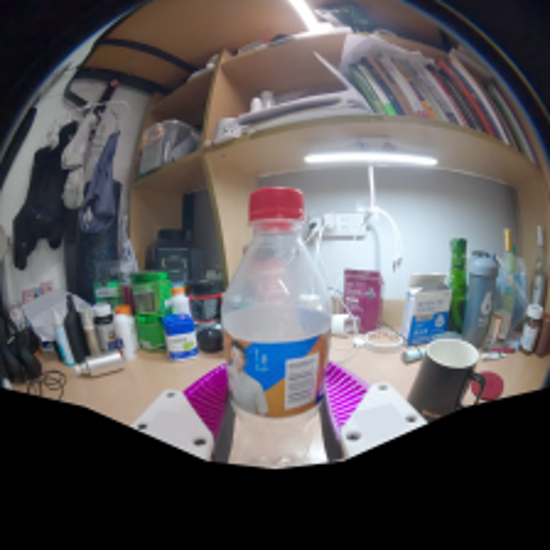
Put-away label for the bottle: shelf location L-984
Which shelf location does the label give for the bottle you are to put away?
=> The label gives shelf location L-984.
What's the depth of the spot at (170,251) in this frame?
=> 60.3 cm
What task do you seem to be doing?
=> Gripping or moving a plastic bottle
I need the actual distance from the spot at (170,251) to the counter @ (394,359), not the on-screen one.
=> 66.1 cm
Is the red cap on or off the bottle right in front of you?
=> On
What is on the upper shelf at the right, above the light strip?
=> A row of books and papers is standing on that shelf.
Find the distance between the counter @ (394,359) and the camera.
=> 36.5 cm
